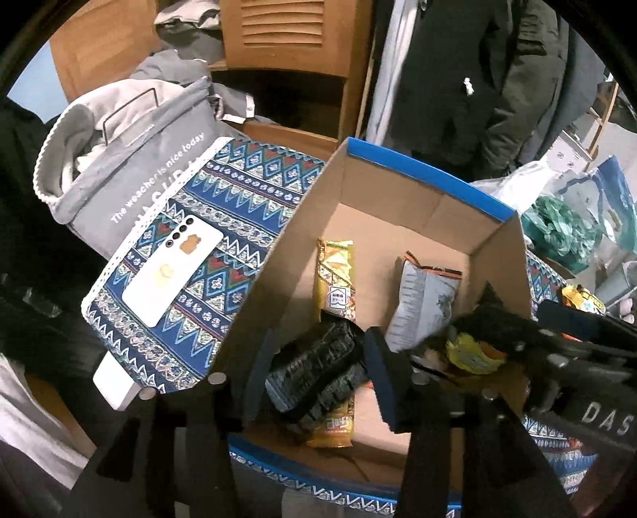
How long would a straight line from the surface at (144, 349) to the long yellow snack bar at (335, 274) be? No need to be exact. Answer in a sentence. From the surface at (144, 349) to the long yellow snack bar at (335, 274) it is 24 centimeters.
What's the depth of the white phone at (171, 271) in this frame? No need to be exact. Answer in a sentence. The scene depth at the white phone at (171, 271) is 27 centimeters.
closest to cam between the black packet at (315, 370) and the open cardboard box at (398, 191)? Answer in a sentence. Of the black packet at (315, 370) and the open cardboard box at (398, 191), nearest the camera position is the black packet.
Please report the distance between the lens and the yellow packet at (474, 355). No need to be exact. Answer in a sentence. The yellow packet at (474, 355) is at a depth of 14 centimeters.
Checking: how far is the long yellow snack bar at (335, 274) from my camera right now? No need to be exact. Answer in a sentence. The long yellow snack bar at (335, 274) is at a depth of 25 centimeters.
